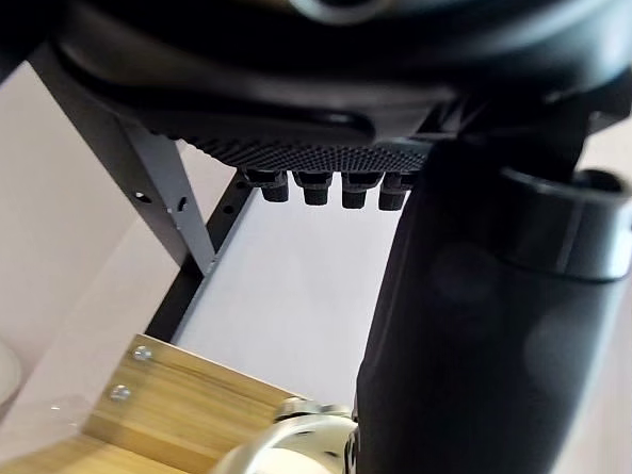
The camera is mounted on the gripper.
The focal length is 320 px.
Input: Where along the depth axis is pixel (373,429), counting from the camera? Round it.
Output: 6 cm
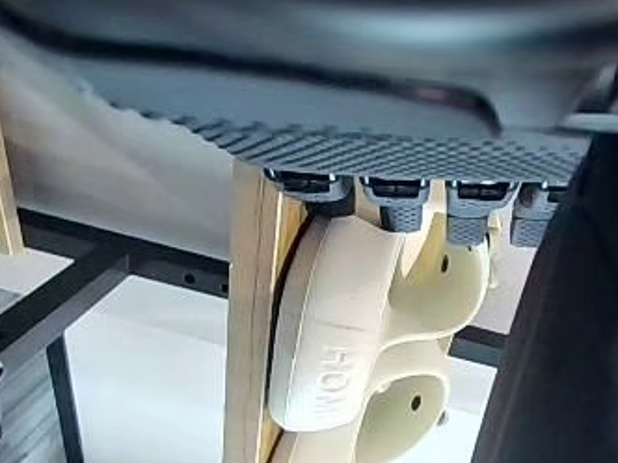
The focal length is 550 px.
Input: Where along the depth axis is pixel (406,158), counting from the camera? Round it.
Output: 7 cm
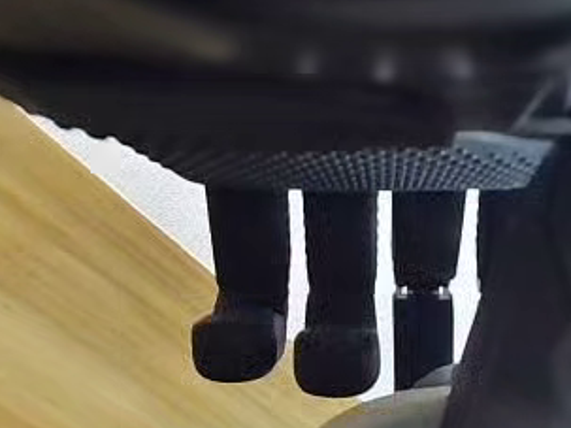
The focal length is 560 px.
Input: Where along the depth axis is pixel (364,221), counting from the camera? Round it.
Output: 13 cm
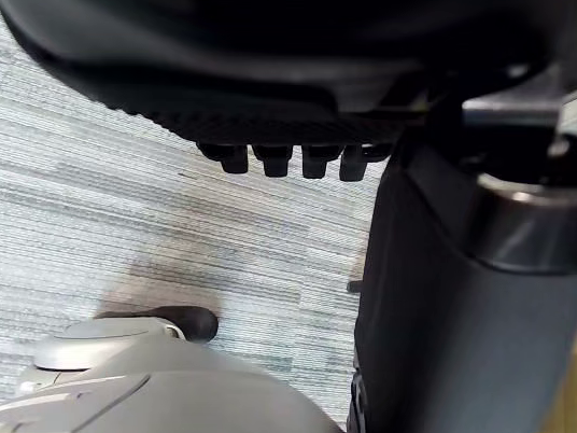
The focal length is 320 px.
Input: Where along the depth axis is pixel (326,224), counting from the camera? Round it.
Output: 64 cm
